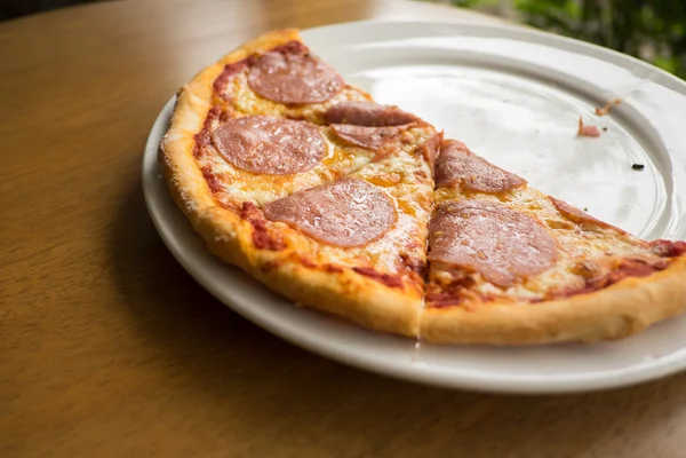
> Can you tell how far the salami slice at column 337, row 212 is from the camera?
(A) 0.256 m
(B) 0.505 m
(B) 0.505 m
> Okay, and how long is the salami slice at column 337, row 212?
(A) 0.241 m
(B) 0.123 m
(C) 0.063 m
(C) 0.063 m
